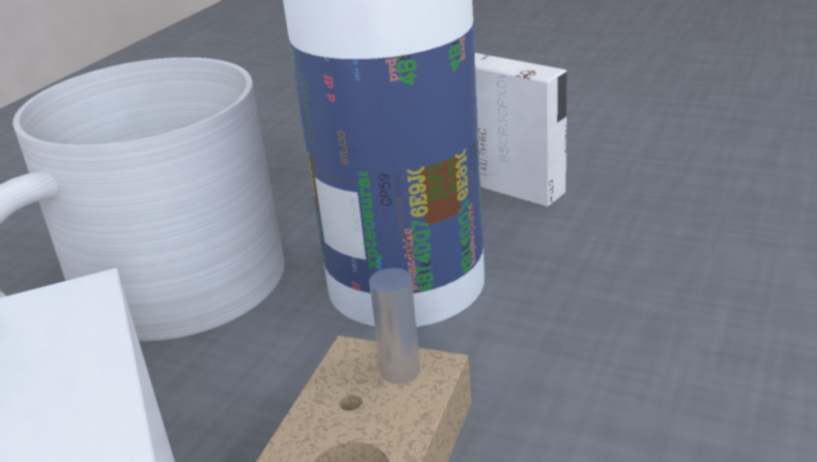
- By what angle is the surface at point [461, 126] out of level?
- approx. 90°
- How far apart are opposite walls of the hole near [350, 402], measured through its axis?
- approx. 0.7 cm
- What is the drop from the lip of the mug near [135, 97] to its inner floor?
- approx. 7.9 cm
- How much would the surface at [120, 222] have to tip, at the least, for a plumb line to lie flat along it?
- approx. 0°
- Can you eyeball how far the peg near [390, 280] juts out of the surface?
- approx. 3.4 cm
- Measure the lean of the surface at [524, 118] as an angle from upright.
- approx. 0°
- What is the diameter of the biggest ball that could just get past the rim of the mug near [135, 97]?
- approx. 8.3 cm
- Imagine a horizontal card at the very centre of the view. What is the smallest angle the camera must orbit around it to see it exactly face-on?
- approx. 60°
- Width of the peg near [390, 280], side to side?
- approx. 1.2 cm
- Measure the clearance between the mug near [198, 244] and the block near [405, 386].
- approx. 6.2 cm
